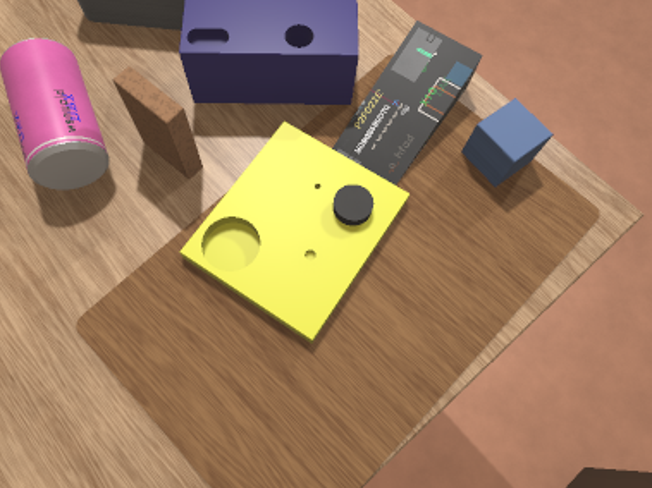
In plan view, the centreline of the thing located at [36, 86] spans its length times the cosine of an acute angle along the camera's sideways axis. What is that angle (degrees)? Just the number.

66

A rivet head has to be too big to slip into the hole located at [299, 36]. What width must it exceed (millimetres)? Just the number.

25

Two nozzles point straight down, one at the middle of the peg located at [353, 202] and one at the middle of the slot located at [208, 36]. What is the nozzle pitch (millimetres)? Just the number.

185

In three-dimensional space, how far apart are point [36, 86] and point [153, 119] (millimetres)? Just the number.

113

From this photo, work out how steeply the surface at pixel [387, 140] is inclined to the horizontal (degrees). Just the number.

18

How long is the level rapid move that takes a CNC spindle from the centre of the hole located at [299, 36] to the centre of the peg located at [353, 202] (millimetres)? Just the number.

145

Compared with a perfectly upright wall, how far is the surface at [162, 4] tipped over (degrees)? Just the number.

0

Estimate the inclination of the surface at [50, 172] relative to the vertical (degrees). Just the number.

0

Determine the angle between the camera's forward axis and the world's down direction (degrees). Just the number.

21

